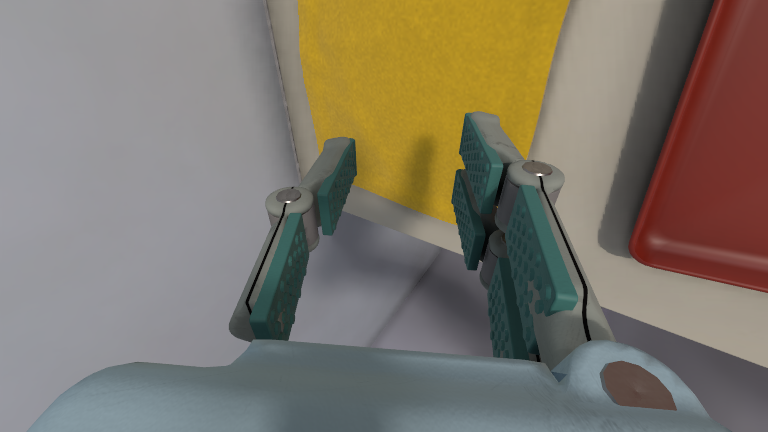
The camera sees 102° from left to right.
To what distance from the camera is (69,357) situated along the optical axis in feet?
0.720

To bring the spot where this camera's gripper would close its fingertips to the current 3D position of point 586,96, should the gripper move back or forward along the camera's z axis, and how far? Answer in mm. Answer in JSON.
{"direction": "forward", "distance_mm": 43}

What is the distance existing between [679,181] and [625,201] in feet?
0.087

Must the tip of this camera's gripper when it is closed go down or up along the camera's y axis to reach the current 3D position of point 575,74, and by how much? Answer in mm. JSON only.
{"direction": "up", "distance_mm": 61}

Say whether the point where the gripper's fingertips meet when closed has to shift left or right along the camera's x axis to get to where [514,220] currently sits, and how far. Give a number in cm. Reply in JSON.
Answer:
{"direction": "right", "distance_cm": 2.5}

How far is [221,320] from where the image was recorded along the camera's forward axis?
32.3 cm

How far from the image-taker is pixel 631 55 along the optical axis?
0.155 meters

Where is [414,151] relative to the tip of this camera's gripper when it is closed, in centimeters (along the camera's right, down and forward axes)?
(1.5, -3.5, 11.8)

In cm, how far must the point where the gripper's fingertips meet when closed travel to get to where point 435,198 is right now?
13.4

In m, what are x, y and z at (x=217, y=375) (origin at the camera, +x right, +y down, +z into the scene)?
(-0.021, 0.020, 0.039)

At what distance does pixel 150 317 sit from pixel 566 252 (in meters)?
0.314

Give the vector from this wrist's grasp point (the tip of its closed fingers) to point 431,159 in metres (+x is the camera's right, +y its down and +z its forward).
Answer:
(0.028, -0.028, 0.113)

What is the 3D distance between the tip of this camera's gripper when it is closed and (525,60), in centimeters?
11.1

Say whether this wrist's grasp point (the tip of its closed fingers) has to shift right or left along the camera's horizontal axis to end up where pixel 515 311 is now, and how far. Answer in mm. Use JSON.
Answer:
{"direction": "right", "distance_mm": 25}

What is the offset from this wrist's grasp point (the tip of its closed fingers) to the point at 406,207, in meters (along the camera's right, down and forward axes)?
(0.012, 0.008, 0.158)

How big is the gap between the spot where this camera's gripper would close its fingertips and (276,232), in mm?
62

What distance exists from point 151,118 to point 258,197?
0.115m

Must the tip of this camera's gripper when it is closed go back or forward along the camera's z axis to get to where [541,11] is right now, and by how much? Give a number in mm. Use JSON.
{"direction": "forward", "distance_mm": 32}

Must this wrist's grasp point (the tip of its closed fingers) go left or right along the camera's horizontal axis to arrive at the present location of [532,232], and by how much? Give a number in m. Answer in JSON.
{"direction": "right", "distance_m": 0.023}

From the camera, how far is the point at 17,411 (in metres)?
0.204
